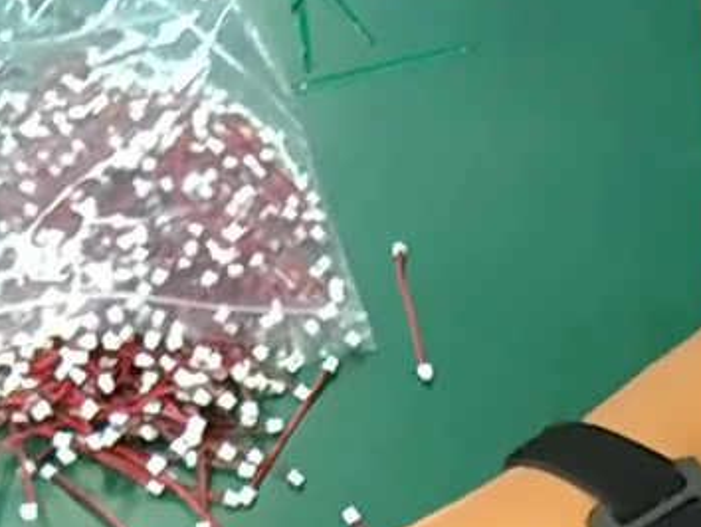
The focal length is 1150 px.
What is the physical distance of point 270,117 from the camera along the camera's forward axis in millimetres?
445

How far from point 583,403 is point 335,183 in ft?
0.399

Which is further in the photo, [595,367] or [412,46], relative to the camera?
[412,46]

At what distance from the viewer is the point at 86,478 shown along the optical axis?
1.177 feet

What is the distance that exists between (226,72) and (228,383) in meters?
0.150

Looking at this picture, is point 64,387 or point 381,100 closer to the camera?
point 64,387

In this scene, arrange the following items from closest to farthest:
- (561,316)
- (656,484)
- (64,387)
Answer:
1. (656,484)
2. (64,387)
3. (561,316)

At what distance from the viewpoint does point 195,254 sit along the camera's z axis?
0.388 metres

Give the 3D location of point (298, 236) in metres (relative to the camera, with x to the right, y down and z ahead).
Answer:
(-0.018, -0.009, 0.408)

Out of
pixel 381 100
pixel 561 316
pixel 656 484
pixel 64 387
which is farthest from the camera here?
pixel 381 100

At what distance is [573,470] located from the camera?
0.964ft

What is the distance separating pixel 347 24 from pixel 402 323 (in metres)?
0.153

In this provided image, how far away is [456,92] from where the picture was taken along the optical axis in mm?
463

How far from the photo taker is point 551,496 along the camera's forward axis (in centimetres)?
29.0

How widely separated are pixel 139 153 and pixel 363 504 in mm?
152

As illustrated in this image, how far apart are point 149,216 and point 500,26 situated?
182mm

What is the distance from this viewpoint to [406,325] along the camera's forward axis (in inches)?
15.30

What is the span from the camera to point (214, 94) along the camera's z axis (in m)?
0.447

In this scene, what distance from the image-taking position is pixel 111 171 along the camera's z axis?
410 millimetres

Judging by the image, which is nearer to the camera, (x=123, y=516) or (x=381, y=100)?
(x=123, y=516)

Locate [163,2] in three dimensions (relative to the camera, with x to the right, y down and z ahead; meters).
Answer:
(-0.075, -0.105, 0.474)

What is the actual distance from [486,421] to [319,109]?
5.75 inches

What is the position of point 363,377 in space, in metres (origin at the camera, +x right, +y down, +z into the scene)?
(0.004, 0.037, 0.378)
